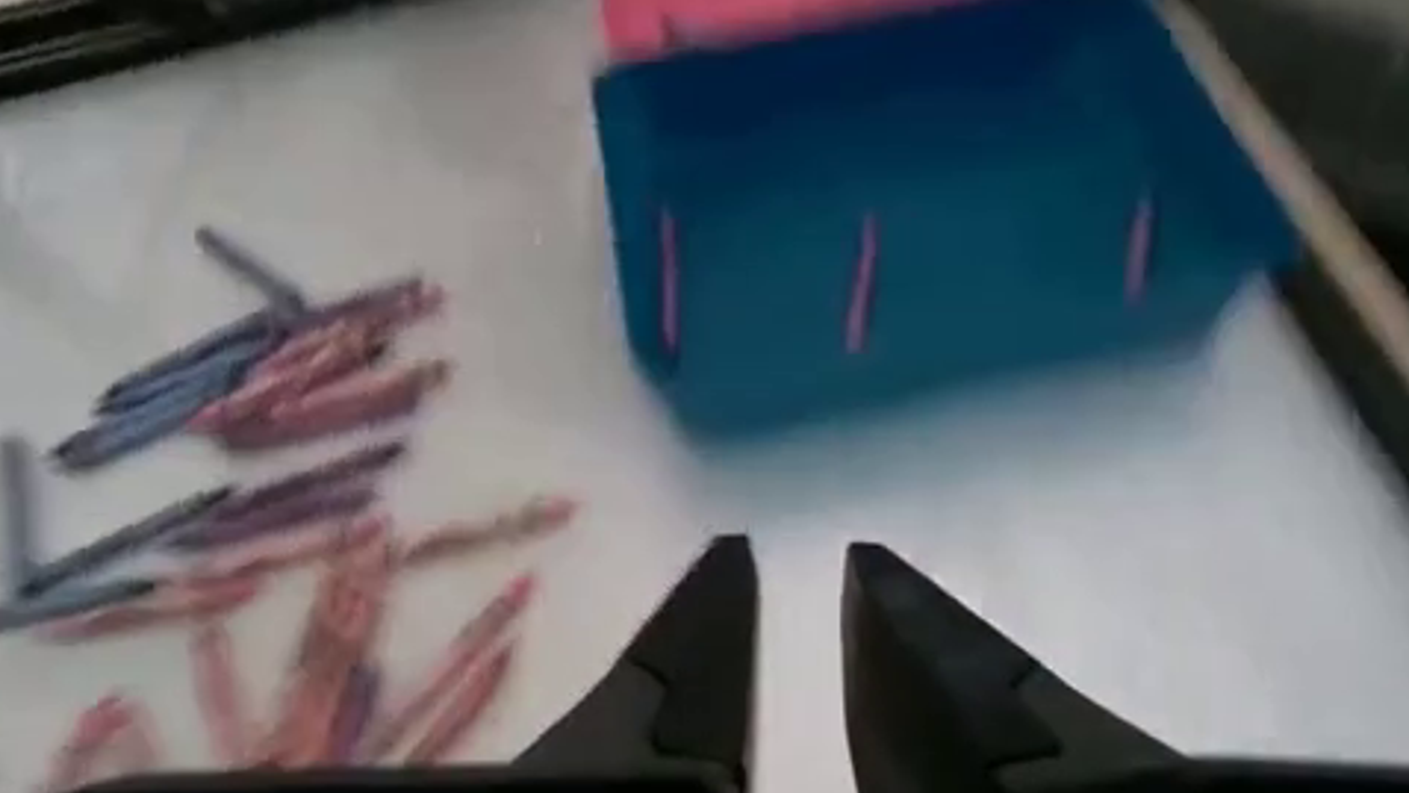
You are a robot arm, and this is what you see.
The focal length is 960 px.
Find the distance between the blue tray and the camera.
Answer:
48.9 cm
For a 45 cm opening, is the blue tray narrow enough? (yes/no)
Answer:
Yes
